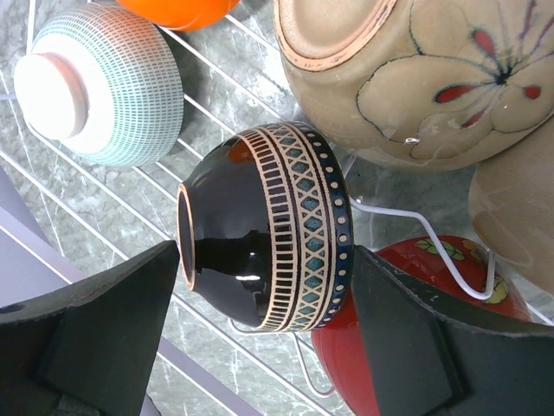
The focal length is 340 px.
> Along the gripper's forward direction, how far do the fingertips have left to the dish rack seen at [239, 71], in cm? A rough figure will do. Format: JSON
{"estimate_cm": 14}
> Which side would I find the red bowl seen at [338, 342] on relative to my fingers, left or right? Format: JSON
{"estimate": "right"}
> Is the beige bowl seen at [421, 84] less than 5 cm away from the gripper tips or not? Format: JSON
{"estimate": false}
